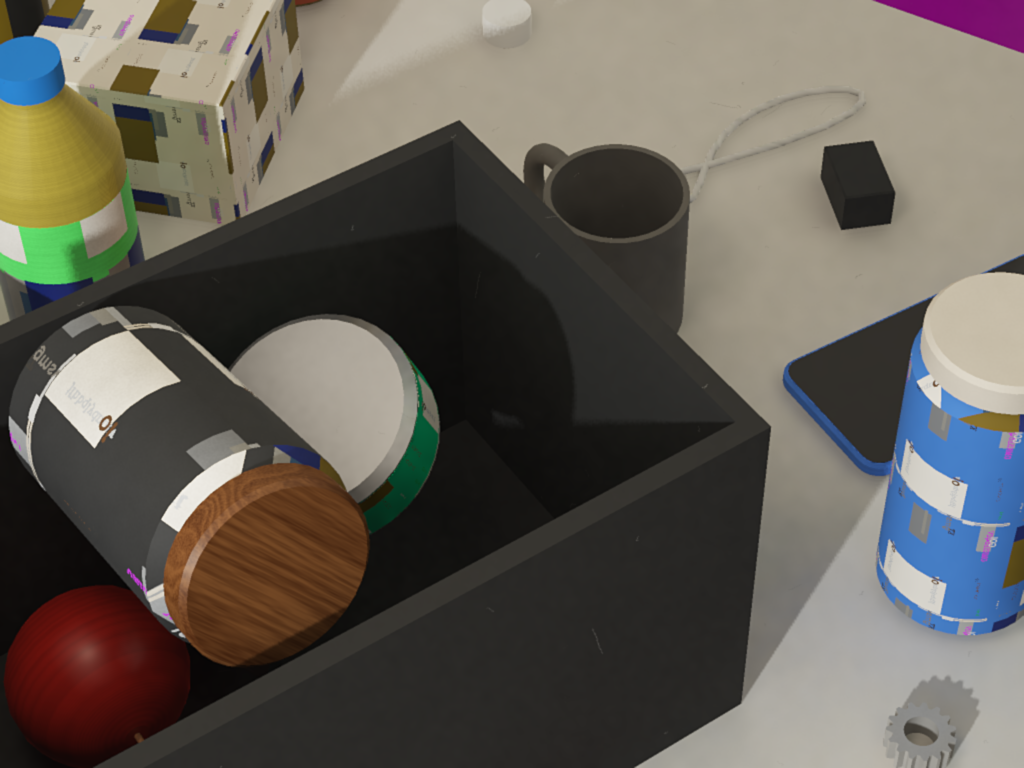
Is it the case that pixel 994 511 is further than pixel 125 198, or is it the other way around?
pixel 125 198

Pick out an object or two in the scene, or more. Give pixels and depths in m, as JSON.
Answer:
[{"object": "gear", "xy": [924, 726], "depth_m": 0.874}, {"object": "box", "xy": [186, 92], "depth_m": 1.033}]

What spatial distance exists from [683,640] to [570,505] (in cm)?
12.0

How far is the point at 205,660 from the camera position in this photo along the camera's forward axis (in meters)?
0.90

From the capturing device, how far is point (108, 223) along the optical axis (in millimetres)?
960

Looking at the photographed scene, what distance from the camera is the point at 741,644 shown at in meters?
0.86

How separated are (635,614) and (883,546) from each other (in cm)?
16.1

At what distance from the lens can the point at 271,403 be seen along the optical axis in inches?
32.55

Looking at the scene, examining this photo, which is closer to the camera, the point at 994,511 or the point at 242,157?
the point at 994,511

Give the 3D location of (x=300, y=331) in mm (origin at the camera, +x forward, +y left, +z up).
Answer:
(836, 81, 20)

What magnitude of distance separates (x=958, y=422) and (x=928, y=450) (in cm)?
2.6

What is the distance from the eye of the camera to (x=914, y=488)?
0.86 m

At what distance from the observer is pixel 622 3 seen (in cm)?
120.2

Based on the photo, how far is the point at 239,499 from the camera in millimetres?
697

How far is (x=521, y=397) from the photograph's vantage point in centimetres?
92.4

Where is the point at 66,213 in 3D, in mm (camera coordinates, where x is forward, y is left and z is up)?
(941, 192, 73)

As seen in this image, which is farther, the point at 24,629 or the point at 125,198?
the point at 125,198

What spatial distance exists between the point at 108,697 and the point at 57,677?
0.81 inches
